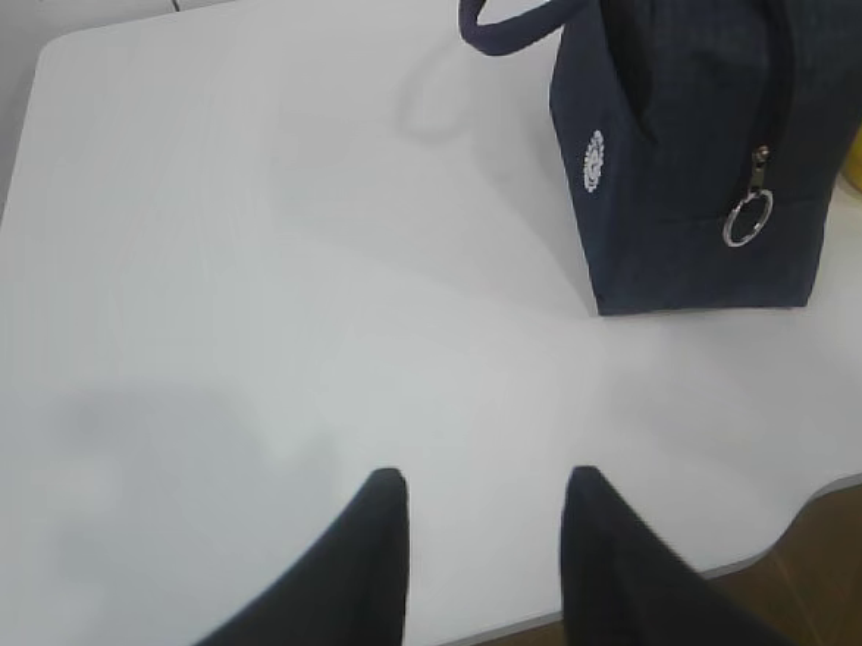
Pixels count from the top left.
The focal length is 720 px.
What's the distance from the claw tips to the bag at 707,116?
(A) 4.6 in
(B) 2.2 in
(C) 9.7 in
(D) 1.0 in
C
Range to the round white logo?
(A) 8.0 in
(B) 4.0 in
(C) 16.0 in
C
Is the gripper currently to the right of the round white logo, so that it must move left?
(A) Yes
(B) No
B
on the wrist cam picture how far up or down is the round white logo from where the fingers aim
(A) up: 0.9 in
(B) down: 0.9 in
A
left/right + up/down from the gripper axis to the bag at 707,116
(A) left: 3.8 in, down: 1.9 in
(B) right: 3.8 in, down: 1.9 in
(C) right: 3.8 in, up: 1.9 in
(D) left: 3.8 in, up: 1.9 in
C
